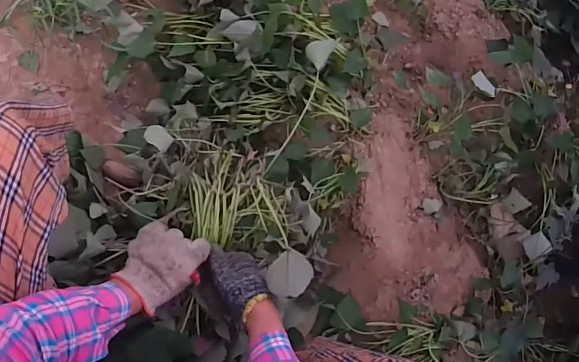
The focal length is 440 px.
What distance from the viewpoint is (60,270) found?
533 mm

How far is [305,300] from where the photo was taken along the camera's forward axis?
2.675 ft

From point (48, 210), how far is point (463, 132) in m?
0.711

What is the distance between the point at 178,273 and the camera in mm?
535

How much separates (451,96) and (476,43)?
31.0cm

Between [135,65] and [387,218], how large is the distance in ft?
2.058

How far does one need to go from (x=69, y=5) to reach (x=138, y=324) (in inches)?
26.19

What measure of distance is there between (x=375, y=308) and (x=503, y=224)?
40.7 cm

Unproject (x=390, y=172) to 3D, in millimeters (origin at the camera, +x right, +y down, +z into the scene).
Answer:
(199, -12, 860)

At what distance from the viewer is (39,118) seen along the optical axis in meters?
0.473

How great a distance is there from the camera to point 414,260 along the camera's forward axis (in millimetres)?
869

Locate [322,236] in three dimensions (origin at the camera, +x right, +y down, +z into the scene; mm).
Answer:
(63, 105, 834)

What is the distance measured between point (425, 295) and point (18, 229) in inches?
29.95

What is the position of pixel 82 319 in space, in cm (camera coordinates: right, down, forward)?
(-19.6, 14.7, 39.3)

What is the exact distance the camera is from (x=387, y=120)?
0.891 meters

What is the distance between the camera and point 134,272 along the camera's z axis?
0.527 meters

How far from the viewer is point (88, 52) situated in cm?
86.6

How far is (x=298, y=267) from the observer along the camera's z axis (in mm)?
560
